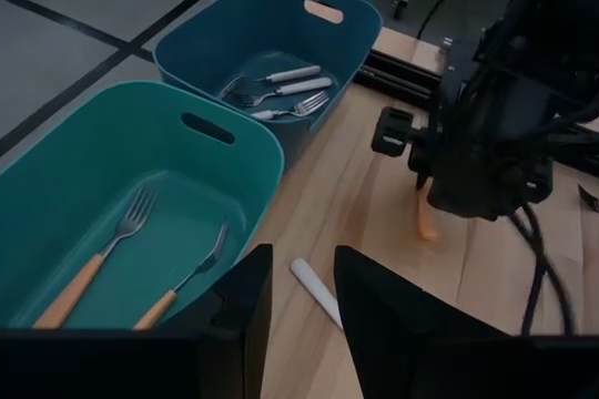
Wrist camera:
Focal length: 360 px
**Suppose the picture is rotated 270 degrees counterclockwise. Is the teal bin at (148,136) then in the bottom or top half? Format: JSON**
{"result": "top"}

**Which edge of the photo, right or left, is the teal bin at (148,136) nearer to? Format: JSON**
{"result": "left"}

